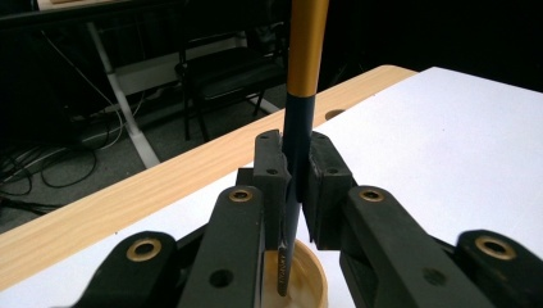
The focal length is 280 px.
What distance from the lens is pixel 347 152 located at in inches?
13.55

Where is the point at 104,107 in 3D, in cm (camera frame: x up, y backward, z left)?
(26.5, -155.6, 94.2)

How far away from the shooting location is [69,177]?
4.527 feet

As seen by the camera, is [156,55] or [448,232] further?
[156,55]

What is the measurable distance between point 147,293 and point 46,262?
0.984 ft

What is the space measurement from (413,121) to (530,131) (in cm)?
14.1

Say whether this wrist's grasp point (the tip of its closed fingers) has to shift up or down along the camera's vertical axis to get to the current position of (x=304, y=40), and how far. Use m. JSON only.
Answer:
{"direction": "up", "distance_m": 0.032}

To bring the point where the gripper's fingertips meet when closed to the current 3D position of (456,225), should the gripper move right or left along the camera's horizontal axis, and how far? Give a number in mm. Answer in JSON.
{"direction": "right", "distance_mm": 160}

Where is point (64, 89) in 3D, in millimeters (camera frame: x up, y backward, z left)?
(327, -1386, 1041)

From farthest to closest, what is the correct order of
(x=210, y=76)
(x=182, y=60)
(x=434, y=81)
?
(x=210, y=76) → (x=182, y=60) → (x=434, y=81)

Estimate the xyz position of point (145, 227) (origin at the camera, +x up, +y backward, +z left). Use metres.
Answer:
(-0.072, -0.270, 0.123)

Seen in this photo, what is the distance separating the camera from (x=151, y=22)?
144.9cm

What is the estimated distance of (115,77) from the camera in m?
1.324

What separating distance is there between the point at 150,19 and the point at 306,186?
1.645 metres

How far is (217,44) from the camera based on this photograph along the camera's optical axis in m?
1.560

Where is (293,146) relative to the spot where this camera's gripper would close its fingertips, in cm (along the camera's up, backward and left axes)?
(0.4, 2.1, 0.3)

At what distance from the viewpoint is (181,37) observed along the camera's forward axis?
92.1 centimetres

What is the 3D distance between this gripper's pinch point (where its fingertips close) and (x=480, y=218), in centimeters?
24.3

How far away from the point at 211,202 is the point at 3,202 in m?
1.508

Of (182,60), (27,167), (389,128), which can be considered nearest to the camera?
(389,128)

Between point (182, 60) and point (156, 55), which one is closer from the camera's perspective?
point (182, 60)

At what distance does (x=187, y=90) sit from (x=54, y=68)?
739mm

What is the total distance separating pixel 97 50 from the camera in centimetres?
123.4

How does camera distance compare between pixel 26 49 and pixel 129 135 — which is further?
pixel 129 135

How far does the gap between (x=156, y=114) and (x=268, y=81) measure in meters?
0.994

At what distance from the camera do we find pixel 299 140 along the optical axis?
8.9 centimetres

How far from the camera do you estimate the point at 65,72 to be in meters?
1.353
